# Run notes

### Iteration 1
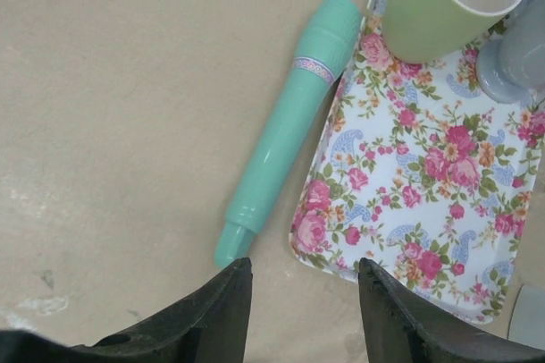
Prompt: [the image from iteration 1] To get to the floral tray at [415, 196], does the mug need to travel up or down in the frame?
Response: down


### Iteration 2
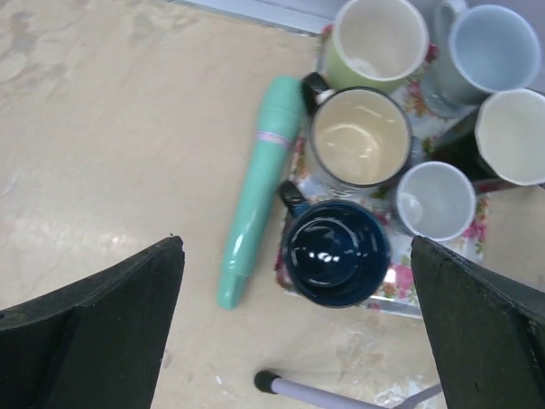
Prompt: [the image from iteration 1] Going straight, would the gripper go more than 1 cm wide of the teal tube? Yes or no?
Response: yes

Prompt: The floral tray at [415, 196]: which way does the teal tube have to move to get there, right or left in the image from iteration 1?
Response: right

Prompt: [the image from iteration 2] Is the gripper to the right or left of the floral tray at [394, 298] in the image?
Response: left

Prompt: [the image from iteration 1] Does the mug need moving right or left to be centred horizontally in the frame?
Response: left

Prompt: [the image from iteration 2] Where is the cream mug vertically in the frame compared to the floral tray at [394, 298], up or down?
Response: up

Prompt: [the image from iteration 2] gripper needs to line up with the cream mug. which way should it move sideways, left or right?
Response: right

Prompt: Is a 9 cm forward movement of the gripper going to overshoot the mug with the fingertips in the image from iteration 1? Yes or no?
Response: no

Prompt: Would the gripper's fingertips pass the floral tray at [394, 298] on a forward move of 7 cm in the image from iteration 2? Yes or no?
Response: no

